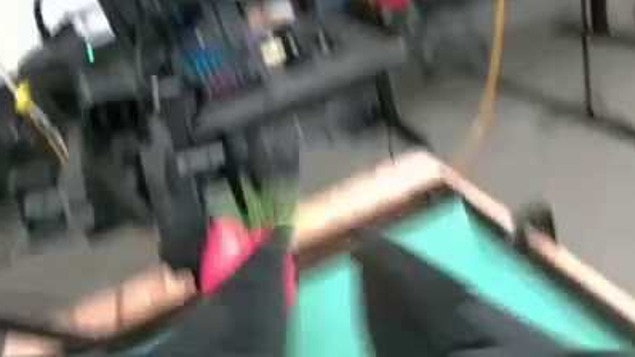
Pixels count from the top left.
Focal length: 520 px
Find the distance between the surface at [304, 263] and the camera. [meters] The z-distance from the camera to the surface at [304, 263] is 0.779 meters.
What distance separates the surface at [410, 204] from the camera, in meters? The distance between the lens and the surface at [410, 204] is 0.822 meters.
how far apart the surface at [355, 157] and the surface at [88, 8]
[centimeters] A straight line from the surface at [355, 157] to the surface at [88, 8] would be 169.2 centimeters long.
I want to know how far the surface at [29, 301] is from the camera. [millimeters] The distance from the camera to the surface at [29, 301] is 2472 millimeters.
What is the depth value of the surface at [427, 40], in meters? The camera sees the surface at [427, 40] at a depth of 3.600 meters.
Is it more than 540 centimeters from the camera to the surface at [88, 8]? No.
